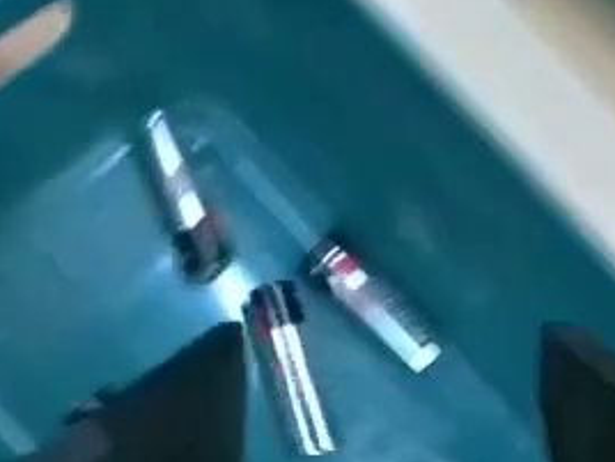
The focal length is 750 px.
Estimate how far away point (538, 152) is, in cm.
26.5
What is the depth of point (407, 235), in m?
0.23
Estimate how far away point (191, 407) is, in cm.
7.7
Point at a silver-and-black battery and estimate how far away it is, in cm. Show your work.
Pixel: (276, 313)
Endpoints: (268, 286), (308, 454)
Apparent size = sqrt((308 - 268)^2 + (454 - 286)^2) = 173 px
Physical size: about 5.0 cm
Depth = focal length * physical size / apparent size = 750 * 5.0 / 173 = 21.7 cm
